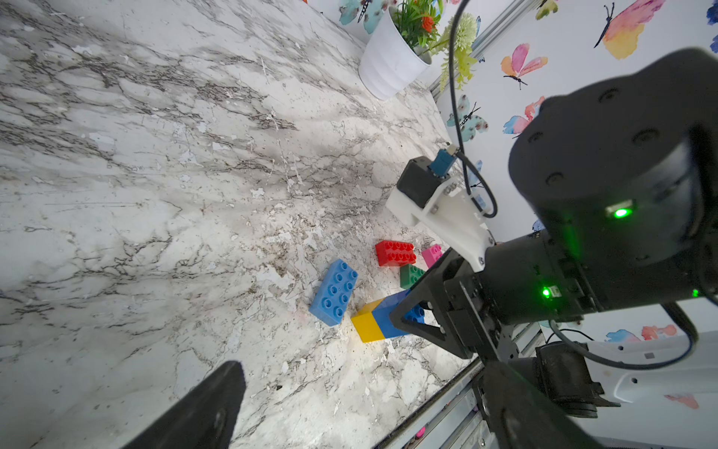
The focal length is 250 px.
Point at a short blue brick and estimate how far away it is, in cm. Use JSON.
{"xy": [333, 296], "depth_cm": 27.2}
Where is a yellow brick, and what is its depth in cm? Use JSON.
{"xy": [365, 323], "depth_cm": 28.3}
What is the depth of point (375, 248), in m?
0.371
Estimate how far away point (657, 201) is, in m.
0.083
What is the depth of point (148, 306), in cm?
19.0
